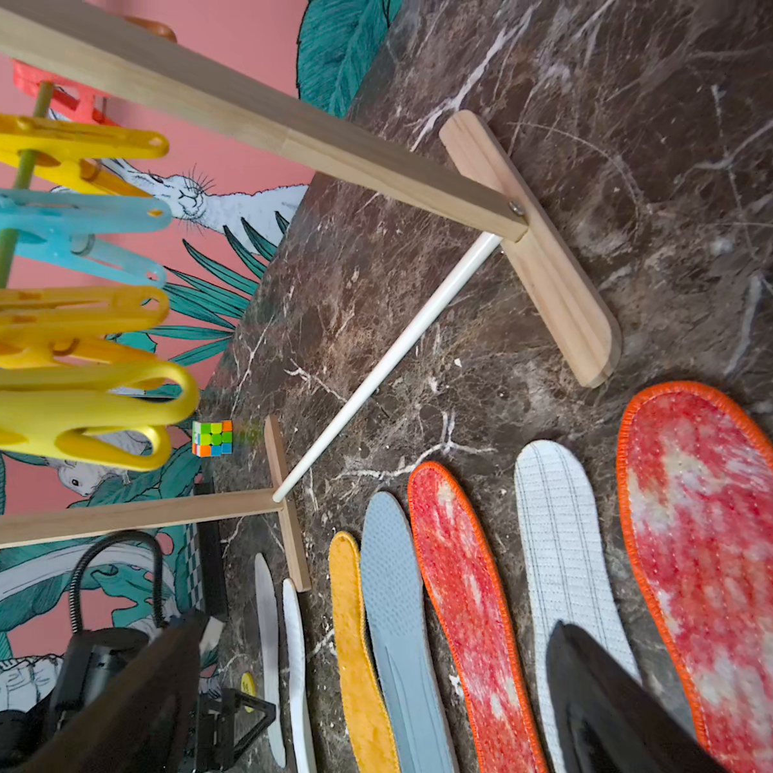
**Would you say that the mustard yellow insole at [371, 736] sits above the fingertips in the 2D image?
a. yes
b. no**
b. no

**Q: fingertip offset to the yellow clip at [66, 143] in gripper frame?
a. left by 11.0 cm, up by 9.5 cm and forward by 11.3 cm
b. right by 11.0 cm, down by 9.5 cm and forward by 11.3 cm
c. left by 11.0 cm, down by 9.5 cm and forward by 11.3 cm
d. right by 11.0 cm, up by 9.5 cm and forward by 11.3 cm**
a. left by 11.0 cm, up by 9.5 cm and forward by 11.3 cm

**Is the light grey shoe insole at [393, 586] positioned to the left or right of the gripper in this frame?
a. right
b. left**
a. right

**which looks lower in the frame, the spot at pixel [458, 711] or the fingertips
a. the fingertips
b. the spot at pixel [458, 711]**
b. the spot at pixel [458, 711]

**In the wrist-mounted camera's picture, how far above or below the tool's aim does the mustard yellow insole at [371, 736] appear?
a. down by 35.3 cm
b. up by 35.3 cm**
a. down by 35.3 cm

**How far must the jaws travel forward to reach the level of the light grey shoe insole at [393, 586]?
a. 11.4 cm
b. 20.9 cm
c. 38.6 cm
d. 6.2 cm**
b. 20.9 cm

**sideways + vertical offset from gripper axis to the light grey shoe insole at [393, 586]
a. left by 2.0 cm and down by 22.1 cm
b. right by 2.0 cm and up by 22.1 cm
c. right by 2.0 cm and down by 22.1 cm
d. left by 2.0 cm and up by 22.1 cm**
c. right by 2.0 cm and down by 22.1 cm

